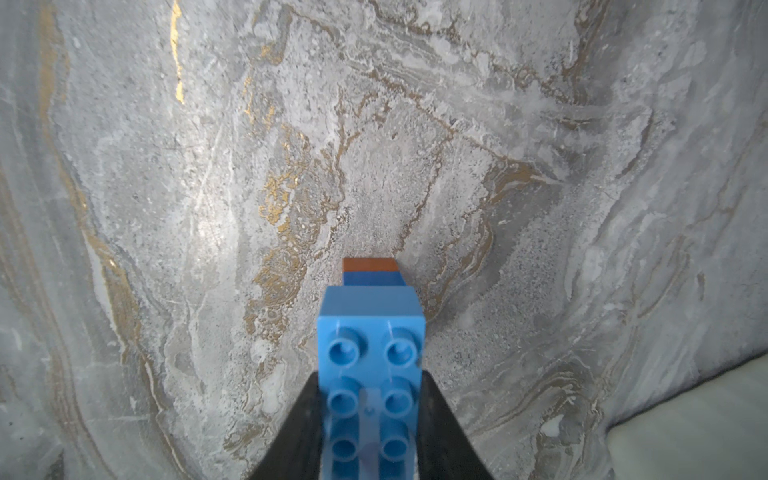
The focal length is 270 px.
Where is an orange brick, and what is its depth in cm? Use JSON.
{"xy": [353, 264], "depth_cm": 15.4}
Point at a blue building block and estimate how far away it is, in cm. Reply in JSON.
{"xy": [372, 319], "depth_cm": 8.0}
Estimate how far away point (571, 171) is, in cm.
16.4
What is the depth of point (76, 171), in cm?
13.5
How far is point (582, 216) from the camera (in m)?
0.172
